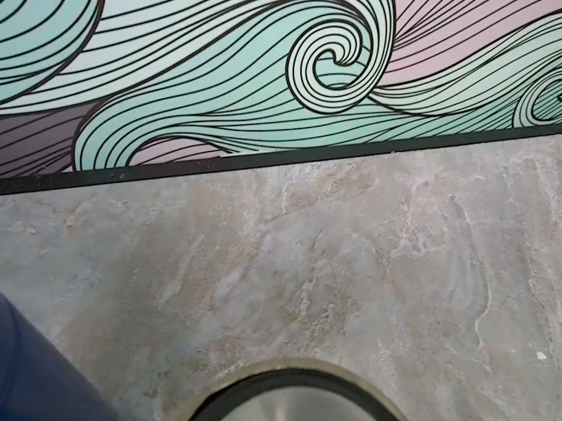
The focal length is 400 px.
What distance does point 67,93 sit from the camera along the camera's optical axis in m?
0.396

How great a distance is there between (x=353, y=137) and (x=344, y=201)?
112 mm

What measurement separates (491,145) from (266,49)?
304 mm

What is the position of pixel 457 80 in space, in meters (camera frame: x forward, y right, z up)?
(0.474, 0.216, 0.147)

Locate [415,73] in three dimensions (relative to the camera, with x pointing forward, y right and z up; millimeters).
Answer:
(455, 157, 146)

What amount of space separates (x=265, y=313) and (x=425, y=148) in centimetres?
30.8

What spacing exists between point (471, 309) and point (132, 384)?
296 millimetres

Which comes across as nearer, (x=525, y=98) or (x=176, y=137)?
(x=176, y=137)

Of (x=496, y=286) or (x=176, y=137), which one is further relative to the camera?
(x=176, y=137)

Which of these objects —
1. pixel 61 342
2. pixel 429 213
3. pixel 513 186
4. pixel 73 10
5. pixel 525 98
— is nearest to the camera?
pixel 61 342

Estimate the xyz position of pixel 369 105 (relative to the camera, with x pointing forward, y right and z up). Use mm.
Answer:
(474, 108, 115)

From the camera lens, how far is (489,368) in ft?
1.035

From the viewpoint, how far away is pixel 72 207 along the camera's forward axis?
0.402m

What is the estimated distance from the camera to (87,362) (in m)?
0.314

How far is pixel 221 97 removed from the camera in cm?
43.0

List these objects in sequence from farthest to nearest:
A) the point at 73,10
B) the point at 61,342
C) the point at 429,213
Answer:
the point at 429,213 > the point at 73,10 > the point at 61,342

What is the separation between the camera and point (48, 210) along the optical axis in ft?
1.307

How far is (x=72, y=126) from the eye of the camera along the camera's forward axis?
0.419 m

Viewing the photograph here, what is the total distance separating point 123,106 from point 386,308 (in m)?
0.311

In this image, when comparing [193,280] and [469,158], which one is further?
[469,158]

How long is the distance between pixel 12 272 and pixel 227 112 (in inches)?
9.42

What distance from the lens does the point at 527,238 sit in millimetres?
405

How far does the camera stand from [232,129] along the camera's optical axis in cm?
45.8
